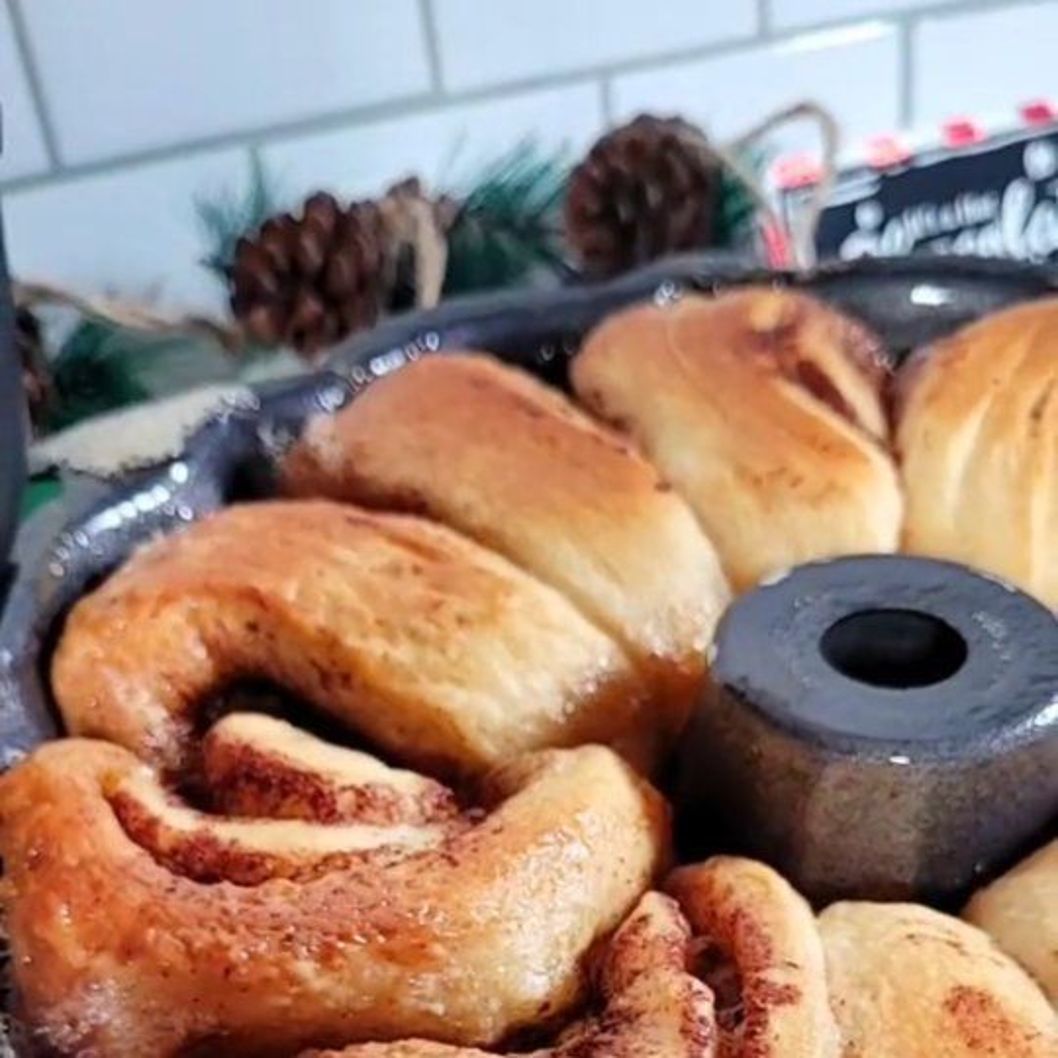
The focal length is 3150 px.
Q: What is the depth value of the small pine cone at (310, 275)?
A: 79.2 cm
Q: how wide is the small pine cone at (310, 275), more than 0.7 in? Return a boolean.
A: true
